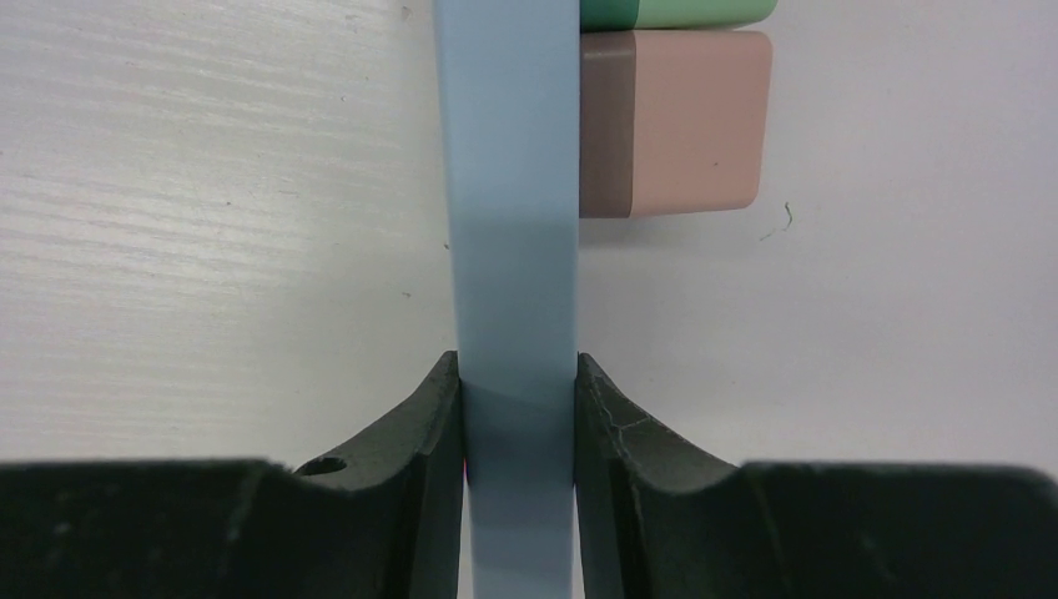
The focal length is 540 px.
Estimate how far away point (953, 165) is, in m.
0.234
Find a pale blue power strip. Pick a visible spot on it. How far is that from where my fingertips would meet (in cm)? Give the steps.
Where the fingertips would meet: pixel (520, 362), depth: about 15.0 cm
Pale blue power strip: pixel (508, 40), depth: about 9.5 cm
Ahead = object depth - fingertip depth = 9.5 - 15.0 = -5.5 cm
Right of the fingertips: about -0.2 cm
Down from the fingertips: about -6.3 cm
Straight-line distance = sqrt(ahead^2 + right^2 + down^2) = sqrt((-5.5)^2 + (-0.2)^2 + (-6.3)^2) = 8.4 cm
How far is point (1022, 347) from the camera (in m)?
0.284
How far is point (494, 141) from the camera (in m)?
0.100
